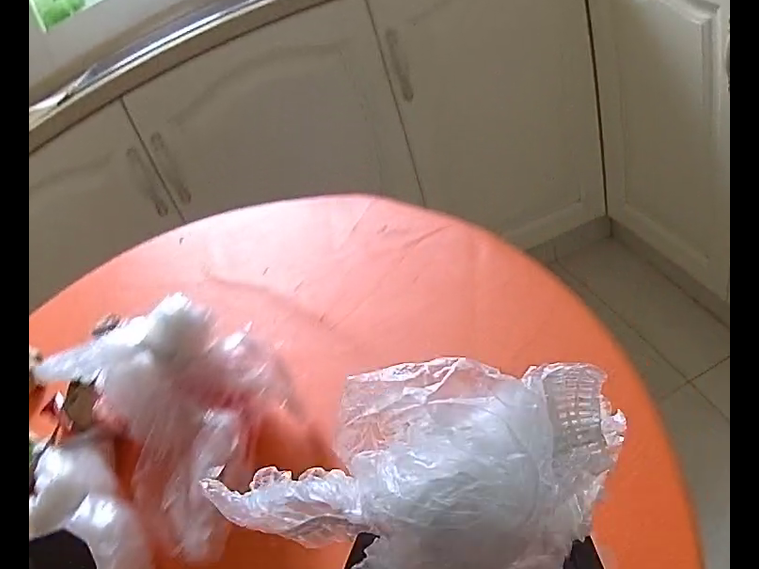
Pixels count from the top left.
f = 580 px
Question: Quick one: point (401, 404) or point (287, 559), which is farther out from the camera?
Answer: Point (287, 559).

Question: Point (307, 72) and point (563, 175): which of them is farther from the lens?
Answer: Point (563, 175).

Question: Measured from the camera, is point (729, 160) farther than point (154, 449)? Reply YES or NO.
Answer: YES.

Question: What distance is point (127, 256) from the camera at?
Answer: 18.4in.

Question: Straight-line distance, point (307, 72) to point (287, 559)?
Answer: 35.9in.

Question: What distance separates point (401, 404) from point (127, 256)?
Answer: 16.5in.

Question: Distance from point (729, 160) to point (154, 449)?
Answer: 38.8in.

